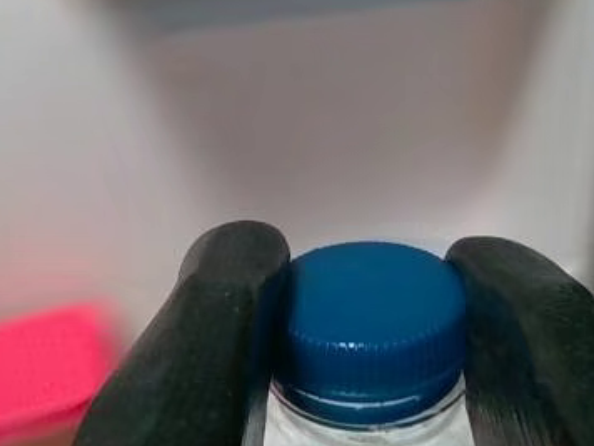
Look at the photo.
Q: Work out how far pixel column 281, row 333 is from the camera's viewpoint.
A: 3.5 inches.
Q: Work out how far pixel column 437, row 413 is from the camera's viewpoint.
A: 3.5 inches.
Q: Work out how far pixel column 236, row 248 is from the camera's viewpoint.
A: 3.6 inches.
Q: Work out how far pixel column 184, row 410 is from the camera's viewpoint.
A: 2.4 inches.
